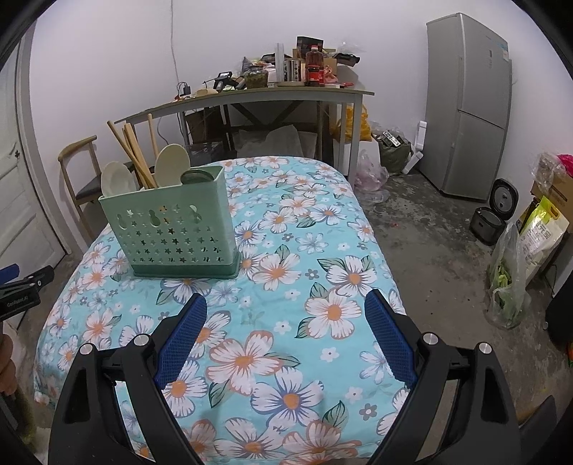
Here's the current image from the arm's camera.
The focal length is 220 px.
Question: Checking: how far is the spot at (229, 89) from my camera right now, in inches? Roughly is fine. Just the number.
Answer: 44

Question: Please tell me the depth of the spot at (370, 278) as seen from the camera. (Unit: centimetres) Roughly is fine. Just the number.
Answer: 28

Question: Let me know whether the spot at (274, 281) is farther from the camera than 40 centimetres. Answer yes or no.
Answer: no

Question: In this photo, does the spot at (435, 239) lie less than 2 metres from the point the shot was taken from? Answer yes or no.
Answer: yes

